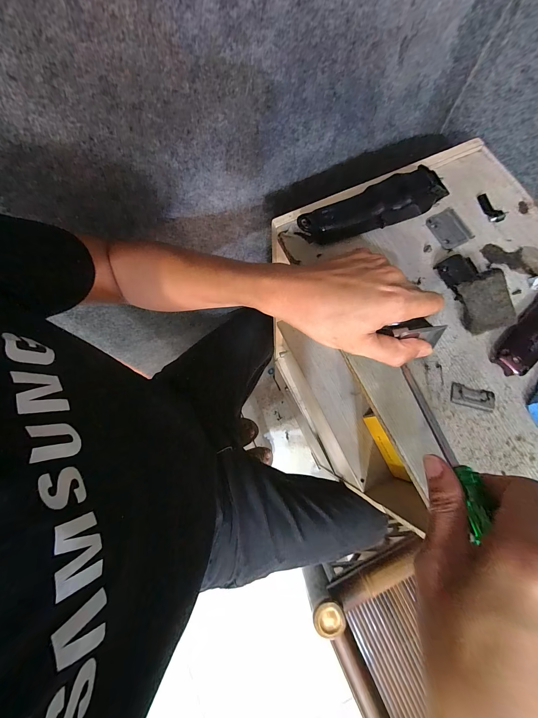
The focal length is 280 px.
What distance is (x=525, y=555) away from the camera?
124 millimetres

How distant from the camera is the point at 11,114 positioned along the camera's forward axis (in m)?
0.259

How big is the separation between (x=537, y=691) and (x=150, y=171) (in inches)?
20.29

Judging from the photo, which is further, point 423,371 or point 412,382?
point 423,371

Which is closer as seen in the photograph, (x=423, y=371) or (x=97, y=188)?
(x=423, y=371)

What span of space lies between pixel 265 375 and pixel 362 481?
0.731m

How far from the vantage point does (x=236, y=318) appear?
0.793 meters

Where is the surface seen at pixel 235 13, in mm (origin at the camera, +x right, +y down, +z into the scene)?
(-31, -328, 265)

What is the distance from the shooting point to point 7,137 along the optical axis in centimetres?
27.0

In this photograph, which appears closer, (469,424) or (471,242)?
(469,424)

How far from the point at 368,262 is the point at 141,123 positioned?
0.296 meters

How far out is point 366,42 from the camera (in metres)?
0.341

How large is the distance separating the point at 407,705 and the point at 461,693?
84.2 cm

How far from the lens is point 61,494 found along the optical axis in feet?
0.655

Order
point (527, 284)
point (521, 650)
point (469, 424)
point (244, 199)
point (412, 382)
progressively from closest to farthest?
1. point (521, 650)
2. point (412, 382)
3. point (469, 424)
4. point (527, 284)
5. point (244, 199)

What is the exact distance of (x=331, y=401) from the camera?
1.840 ft

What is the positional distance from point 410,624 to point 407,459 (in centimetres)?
73.4

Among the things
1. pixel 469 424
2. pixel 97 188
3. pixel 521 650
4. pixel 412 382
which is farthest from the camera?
pixel 97 188

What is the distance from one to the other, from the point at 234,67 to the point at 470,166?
0.310m

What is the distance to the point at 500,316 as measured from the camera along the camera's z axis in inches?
11.31

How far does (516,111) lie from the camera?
35.2 cm

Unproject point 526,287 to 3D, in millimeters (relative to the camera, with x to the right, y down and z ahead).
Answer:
(287, -79, 312)

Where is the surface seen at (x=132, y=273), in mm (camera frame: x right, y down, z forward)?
(-156, -97, 319)
